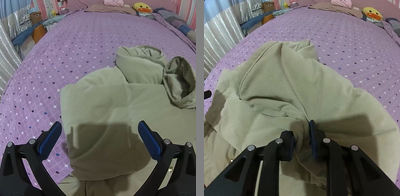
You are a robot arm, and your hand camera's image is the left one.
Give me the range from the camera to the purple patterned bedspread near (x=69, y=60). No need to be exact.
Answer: 26 centimeters
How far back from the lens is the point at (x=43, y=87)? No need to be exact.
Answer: 21 centimeters
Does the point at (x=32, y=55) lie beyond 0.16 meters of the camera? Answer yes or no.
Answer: Yes
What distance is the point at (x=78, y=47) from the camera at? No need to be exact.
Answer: 30 centimeters
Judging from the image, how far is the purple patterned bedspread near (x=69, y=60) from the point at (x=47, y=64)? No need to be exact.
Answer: 8 centimeters
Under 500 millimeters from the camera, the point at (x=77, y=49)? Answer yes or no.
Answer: Yes
